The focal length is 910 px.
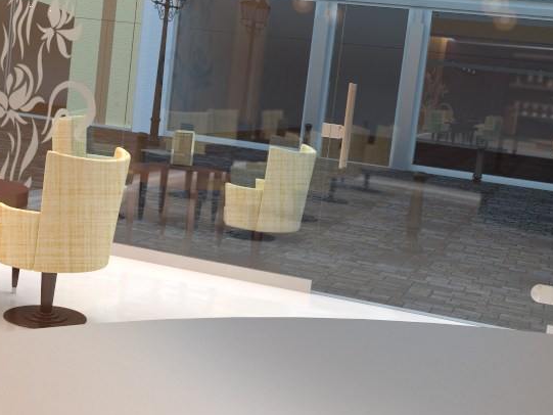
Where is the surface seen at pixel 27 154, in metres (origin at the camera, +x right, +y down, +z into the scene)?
(-2.03, -0.43, 7.28)

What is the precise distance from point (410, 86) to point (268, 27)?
1125 millimetres

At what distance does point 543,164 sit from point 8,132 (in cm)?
415

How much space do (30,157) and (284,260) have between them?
7.48 feet

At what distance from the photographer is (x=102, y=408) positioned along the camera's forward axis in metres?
1.13

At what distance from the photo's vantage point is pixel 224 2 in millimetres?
6650

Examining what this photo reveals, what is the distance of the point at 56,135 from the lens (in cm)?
718

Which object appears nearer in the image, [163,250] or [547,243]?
[547,243]

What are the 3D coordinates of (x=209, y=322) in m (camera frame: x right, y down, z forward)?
(-0.12, 0.20, 1.58)

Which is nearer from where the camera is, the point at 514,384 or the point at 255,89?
the point at 514,384

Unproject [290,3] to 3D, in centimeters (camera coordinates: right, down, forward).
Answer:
(10, -147, 650)

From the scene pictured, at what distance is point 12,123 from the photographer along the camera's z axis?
7294mm

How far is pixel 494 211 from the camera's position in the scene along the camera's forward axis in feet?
20.4

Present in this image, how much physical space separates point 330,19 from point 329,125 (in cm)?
75

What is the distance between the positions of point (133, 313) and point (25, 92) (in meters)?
2.56

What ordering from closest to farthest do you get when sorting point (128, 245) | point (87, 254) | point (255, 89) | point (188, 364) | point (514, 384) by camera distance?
point (188, 364), point (514, 384), point (87, 254), point (255, 89), point (128, 245)

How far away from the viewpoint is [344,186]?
257 inches

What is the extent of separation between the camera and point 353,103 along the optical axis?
254 inches

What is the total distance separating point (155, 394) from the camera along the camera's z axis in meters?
1.21

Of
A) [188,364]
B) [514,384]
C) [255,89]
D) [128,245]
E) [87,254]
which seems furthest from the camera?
[128,245]

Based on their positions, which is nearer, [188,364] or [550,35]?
[188,364]

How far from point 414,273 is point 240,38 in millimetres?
2114

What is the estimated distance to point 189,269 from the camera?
6.94 meters
